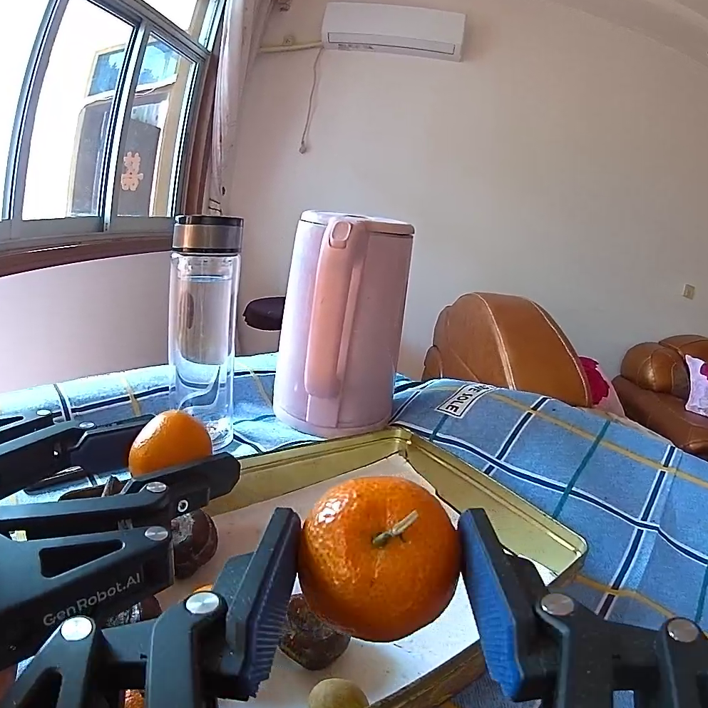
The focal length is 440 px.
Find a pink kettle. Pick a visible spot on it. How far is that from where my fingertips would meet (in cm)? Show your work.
Where the fingertips would meet: pixel (379, 527), depth ≈ 12.9 cm
Pink kettle: pixel (341, 335), depth ≈ 37.1 cm
Ahead = object depth - fingertip depth = 37.1 - 12.9 = 24.2 cm
Right of the fingertips ≈ -3.1 cm
Down from the fingertips ≈ -9.7 cm
Distance = sqrt(ahead^2 + right^2 + down^2) = sqrt(24.2^2 + (-3.1)^2 + (-9.7)^2) = 26.3 cm
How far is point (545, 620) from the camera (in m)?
0.07
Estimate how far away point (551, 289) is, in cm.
235.5
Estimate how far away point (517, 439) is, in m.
0.42
